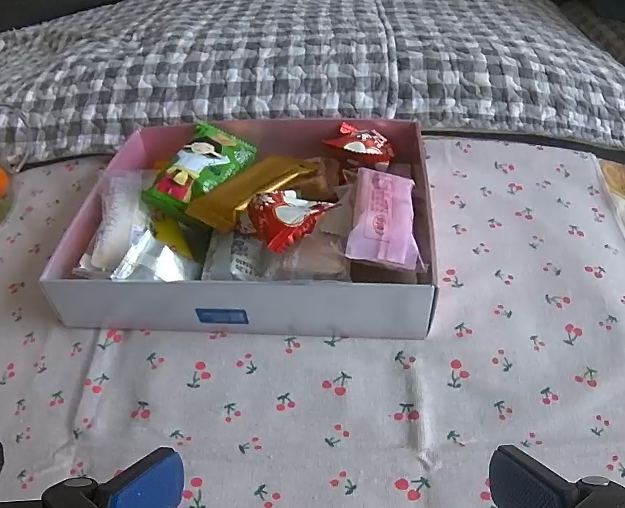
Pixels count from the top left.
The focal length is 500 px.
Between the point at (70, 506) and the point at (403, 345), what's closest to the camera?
The point at (70, 506).
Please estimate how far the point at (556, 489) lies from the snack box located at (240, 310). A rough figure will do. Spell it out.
Two hundred thirty-two millimetres.
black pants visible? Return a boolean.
False
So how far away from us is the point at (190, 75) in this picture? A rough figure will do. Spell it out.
Four hundred seventy-eight millimetres.
